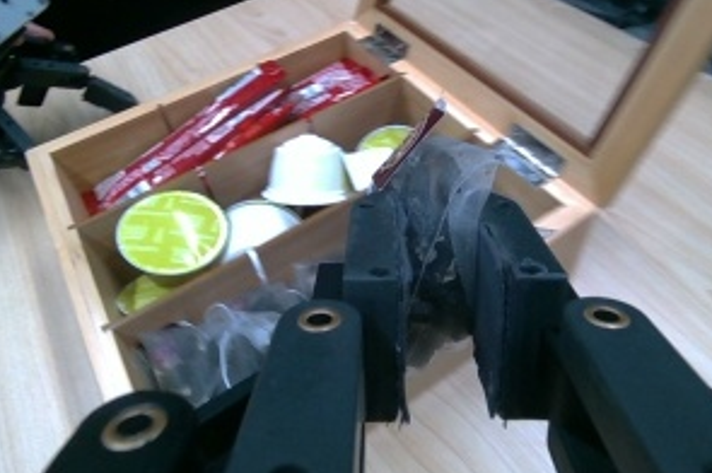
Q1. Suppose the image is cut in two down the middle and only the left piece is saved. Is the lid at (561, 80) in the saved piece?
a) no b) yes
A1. a

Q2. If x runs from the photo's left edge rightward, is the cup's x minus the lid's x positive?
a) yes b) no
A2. b

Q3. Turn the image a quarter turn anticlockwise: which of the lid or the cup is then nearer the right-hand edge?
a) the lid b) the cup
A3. b

